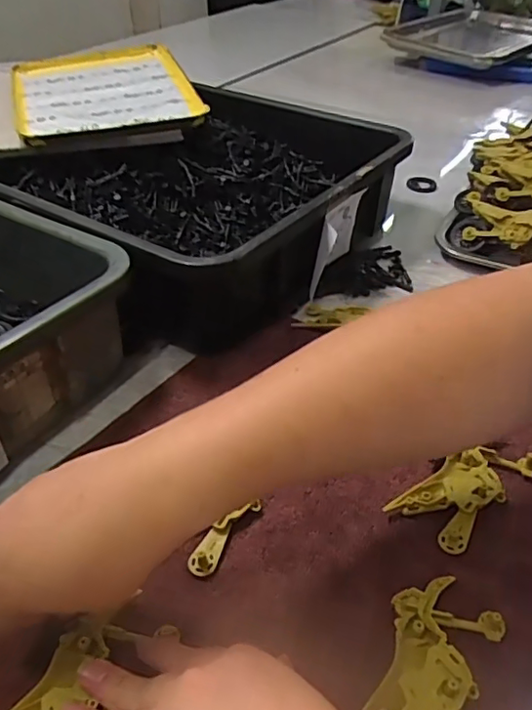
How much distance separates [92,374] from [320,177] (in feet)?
1.265

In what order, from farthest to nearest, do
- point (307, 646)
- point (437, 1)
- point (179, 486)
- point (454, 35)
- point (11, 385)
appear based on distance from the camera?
1. point (437, 1)
2. point (454, 35)
3. point (11, 385)
4. point (307, 646)
5. point (179, 486)

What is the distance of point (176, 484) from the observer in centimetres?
22.5

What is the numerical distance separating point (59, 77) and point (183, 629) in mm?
701

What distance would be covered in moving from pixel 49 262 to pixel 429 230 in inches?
16.66

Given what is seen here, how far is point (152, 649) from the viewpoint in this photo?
0.280 m

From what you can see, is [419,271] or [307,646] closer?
[307,646]

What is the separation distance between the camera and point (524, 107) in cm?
102.8

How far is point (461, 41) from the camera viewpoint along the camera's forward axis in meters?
1.288

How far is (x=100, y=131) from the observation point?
596 mm

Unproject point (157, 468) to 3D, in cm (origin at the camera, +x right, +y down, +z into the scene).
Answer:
(-4.4, 4.6, 22.8)

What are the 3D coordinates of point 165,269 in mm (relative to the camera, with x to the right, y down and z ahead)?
(-72, -62, 409)

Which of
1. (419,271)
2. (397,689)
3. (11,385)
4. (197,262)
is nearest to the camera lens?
(397,689)

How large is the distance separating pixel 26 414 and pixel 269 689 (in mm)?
251

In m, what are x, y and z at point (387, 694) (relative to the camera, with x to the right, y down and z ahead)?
(0.058, 0.163, 0.267)

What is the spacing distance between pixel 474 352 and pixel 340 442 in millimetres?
73

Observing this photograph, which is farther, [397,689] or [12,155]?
[12,155]

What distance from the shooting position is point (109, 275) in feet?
1.279

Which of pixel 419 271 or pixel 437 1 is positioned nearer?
pixel 419 271

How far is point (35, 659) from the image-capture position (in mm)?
279

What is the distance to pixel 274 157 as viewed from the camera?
676 millimetres

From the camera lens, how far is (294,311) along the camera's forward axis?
530mm

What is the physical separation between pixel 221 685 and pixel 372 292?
0.410 m
